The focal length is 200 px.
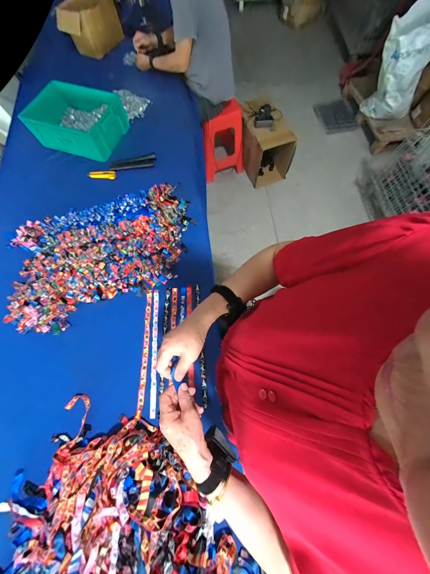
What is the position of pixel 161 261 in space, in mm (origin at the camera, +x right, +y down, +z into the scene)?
(-226, -110, 845)

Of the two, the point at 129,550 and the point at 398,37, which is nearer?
the point at 129,550

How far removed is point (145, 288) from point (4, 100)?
1955 millimetres

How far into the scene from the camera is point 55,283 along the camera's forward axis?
82.7 cm

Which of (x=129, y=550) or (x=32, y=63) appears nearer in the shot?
(x=129, y=550)

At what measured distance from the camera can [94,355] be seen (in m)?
0.815

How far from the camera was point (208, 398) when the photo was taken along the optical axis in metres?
0.701

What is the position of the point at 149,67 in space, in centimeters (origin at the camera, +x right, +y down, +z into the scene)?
(-40.6, -135.3, 123.6)

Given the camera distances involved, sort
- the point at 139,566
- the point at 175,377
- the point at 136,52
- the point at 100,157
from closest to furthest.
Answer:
the point at 175,377 < the point at 139,566 < the point at 100,157 < the point at 136,52

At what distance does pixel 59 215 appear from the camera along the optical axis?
0.956 m

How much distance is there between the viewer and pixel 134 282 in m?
0.824

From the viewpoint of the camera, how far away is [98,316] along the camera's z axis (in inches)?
32.64

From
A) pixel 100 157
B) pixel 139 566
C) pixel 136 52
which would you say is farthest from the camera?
pixel 136 52

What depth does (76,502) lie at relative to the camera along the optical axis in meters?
0.576

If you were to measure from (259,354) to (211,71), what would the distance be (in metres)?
1.643

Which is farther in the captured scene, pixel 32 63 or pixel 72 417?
pixel 32 63

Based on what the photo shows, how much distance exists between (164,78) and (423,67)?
1944mm

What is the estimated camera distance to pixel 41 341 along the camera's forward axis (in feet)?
2.530

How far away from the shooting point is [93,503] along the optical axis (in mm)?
574

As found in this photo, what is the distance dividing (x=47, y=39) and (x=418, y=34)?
231.8 cm

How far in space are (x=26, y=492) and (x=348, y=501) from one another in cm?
97.6

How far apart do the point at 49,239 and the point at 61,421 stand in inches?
29.21

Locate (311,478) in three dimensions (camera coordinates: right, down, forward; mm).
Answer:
(88, 175, 183)
